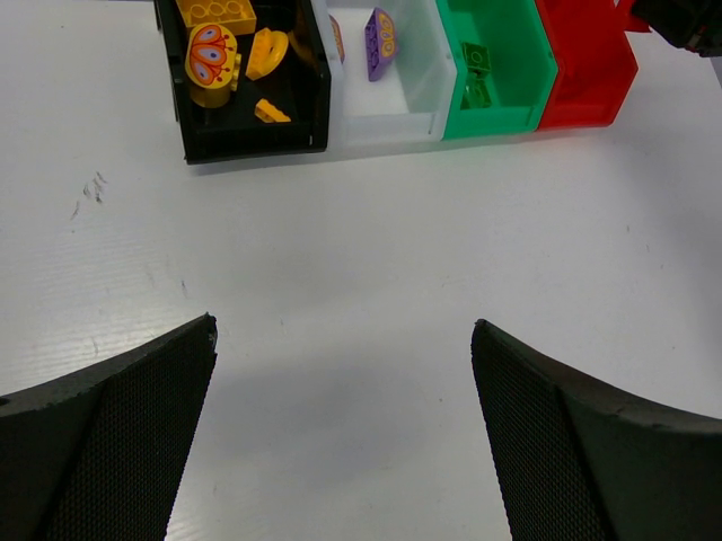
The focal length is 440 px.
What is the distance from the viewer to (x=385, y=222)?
43.0cm

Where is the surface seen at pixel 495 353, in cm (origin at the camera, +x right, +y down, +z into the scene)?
(3.7, 2.2, 12.1)

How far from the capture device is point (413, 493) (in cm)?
38.5

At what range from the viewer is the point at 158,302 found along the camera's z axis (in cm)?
35.0

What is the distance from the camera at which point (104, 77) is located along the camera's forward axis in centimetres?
37.2

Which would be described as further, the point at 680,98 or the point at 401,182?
the point at 680,98

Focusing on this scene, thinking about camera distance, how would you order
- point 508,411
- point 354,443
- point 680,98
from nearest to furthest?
point 508,411
point 354,443
point 680,98

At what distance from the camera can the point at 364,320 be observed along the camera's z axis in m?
0.40

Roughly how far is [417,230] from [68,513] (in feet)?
1.28

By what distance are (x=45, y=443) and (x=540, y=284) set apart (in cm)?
47.6

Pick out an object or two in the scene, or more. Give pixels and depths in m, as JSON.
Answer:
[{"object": "white container", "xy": [395, 118], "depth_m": 0.404}, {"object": "purple lego", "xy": [379, 40], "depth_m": 0.430}, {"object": "black container", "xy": [244, 144], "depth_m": 0.363}]

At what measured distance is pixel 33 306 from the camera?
322mm

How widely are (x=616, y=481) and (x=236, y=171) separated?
380mm

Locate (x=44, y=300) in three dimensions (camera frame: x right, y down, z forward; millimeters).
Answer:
(-235, 20, 325)

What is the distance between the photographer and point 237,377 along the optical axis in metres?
0.36

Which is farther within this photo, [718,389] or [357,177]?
[718,389]

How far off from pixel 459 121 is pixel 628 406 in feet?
1.31

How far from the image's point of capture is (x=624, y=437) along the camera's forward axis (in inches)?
2.44
